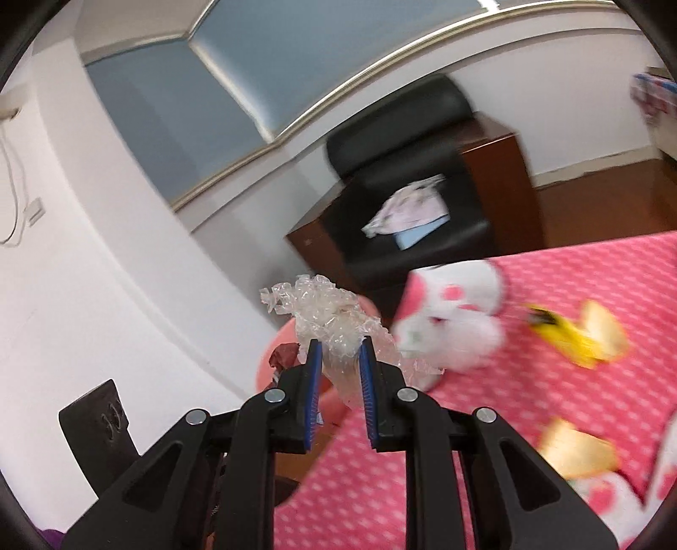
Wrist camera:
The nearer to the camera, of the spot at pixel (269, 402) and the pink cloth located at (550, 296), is the spot at pixel (269, 402).
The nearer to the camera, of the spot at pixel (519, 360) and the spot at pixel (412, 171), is the spot at pixel (519, 360).
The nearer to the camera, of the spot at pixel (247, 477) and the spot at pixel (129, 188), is the spot at pixel (247, 477).
